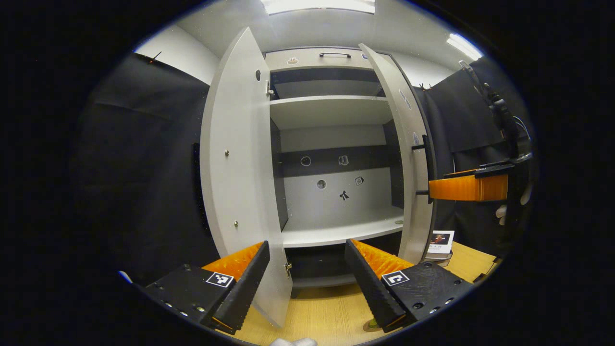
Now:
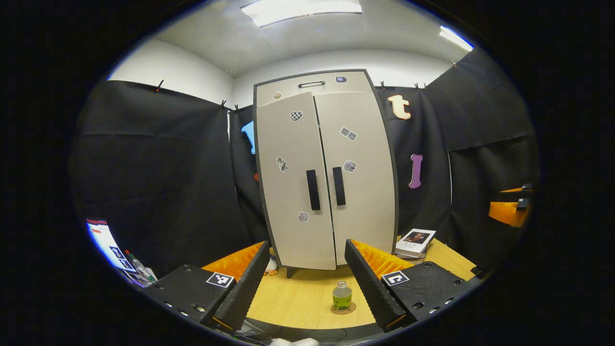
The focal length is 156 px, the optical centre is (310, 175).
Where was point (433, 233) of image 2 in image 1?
[453, 234]
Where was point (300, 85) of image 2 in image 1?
[321, 55]
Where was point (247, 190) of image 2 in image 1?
hidden
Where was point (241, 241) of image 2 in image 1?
hidden
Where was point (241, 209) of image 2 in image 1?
hidden
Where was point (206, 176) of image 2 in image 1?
[182, 166]
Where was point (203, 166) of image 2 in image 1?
[180, 154]
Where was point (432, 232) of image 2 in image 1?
[451, 233]
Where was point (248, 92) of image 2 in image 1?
hidden
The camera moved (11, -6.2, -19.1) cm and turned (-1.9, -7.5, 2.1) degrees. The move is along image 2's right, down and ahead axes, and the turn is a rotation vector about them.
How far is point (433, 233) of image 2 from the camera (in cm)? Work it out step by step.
In image 1: (453, 234)
Lens distortion: too large to triangulate
Depth by eye ~ 53.6 cm
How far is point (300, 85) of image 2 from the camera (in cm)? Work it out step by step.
In image 1: (321, 55)
Lens distortion: too large to triangulate
Depth by eye ~ 54.2 cm
